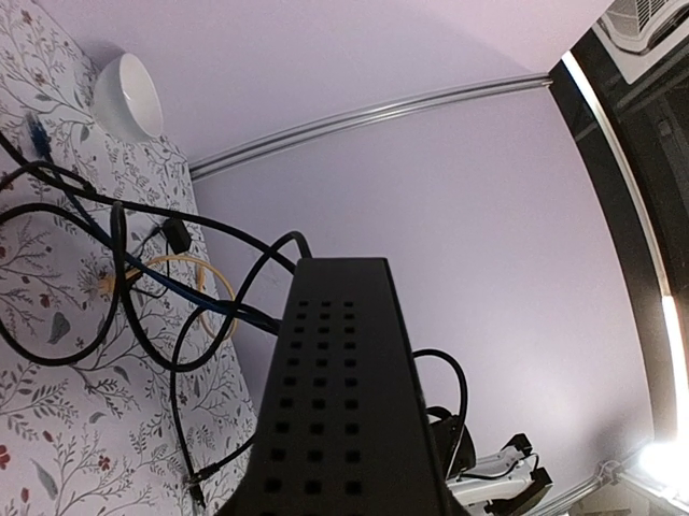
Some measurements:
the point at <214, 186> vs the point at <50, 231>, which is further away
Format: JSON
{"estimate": "point at <214, 186>"}

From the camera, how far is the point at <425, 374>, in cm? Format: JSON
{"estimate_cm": 72.6}

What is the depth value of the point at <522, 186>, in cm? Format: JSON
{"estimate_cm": 79.6}

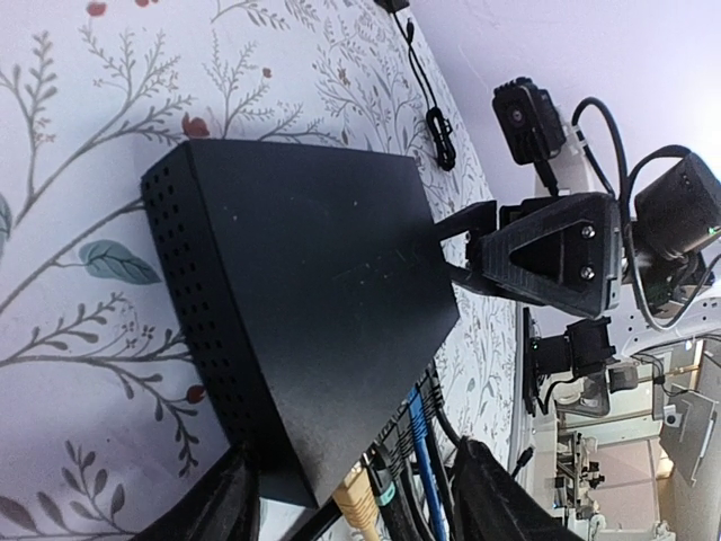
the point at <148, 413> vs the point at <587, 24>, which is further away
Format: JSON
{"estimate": "point at <587, 24>"}

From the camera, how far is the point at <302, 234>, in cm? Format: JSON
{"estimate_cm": 11.2}

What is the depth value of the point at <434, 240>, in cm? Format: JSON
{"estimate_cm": 20.9}

